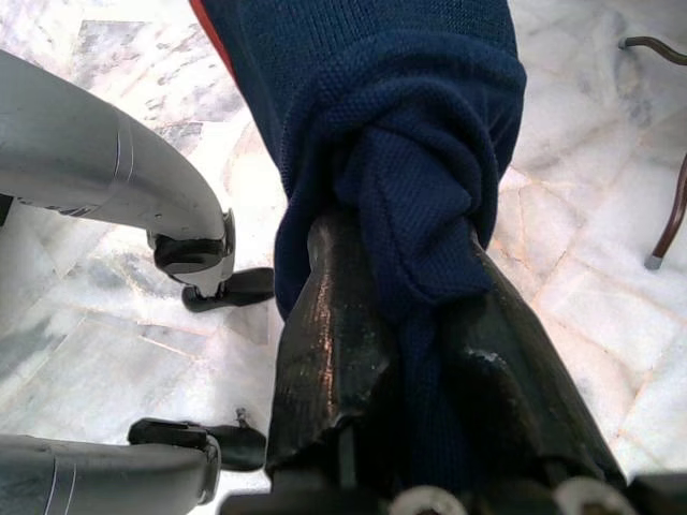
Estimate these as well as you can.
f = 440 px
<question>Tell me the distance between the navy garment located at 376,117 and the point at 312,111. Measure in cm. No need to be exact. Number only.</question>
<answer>1</answer>
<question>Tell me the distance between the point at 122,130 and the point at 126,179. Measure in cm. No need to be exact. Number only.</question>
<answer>4</answer>
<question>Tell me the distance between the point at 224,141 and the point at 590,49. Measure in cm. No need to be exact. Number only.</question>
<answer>88</answer>
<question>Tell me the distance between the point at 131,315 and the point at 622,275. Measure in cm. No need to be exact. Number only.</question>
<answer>94</answer>
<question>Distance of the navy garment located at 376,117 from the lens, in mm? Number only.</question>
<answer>68</answer>
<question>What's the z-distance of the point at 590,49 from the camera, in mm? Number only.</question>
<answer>1024</answer>
